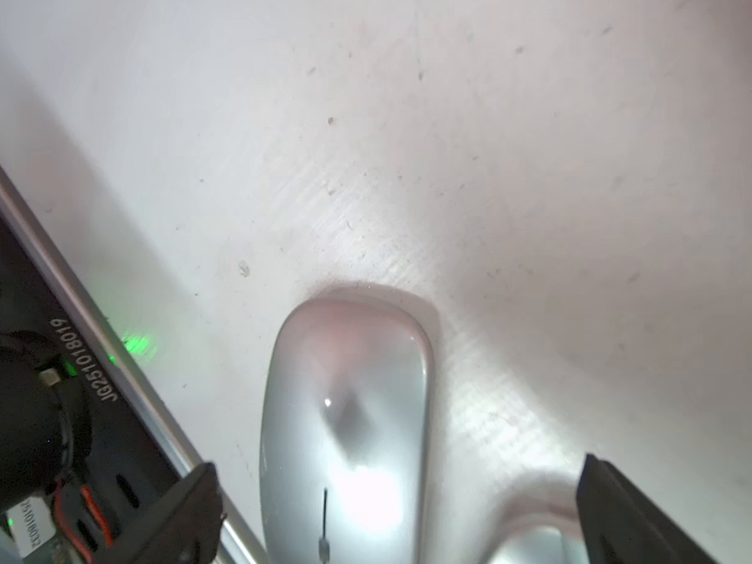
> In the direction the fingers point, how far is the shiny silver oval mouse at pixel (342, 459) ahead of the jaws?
0.028 meters
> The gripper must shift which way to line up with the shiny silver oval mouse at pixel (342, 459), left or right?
left
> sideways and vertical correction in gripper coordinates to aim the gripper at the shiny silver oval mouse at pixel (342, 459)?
0.021 meters left / 0.027 meters down
